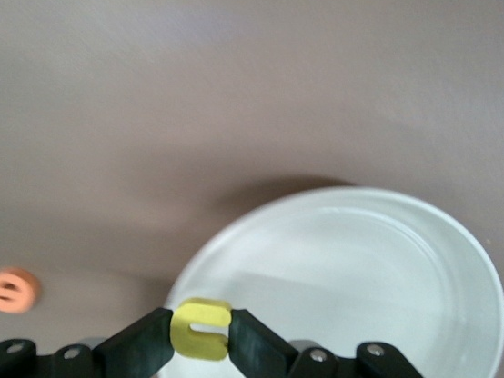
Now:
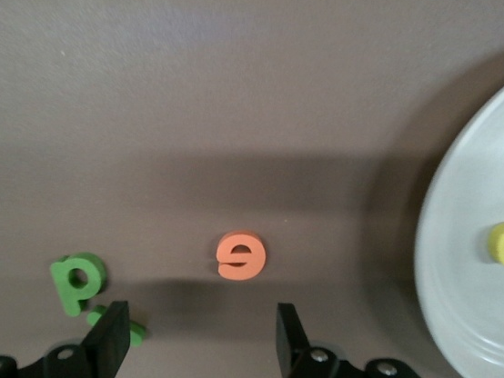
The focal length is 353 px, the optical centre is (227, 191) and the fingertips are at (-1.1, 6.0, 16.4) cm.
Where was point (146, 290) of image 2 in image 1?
out of view
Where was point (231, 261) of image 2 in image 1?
out of view
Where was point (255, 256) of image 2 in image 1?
[20, 293]
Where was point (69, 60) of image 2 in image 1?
out of view
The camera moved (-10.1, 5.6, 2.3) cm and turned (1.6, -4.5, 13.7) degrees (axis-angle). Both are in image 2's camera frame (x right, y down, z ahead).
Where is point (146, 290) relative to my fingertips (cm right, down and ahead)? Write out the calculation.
In image 1: out of view, so can't triangulate
Depth ≈ 19.1 cm
Right of the camera = (x - centre x) * depth / focal length = (146 - 227) * 19.1 / 353 = -4.4 cm
Down from the camera = (y - centre y) * depth / focal length = (290 - 191) * 19.1 / 353 = 5.4 cm
Offset = (right, down, depth) - fingertips = (-4.4, 5.4, 19.1) - (-1.1, 6.0, 16.4) = (-3.3, -0.6, 2.7) cm
Between the fingers? no
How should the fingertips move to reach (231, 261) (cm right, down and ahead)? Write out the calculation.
In image 1: out of view, so can't triangulate
Depth ≈ 18.1 cm
Right of the camera = (x - centre x) * depth / focal length = (231 - 227) * 18.1 / 353 = 0.2 cm
Down from the camera = (y - centre y) * depth / focal length = (261 - 191) * 18.1 / 353 = 3.6 cm
Offset = (right, down, depth) - fingertips = (0.2, 3.6, 18.1) - (-1.1, 6.0, 16.4) = (1.3, -2.4, 1.7) cm
Between the fingers? no
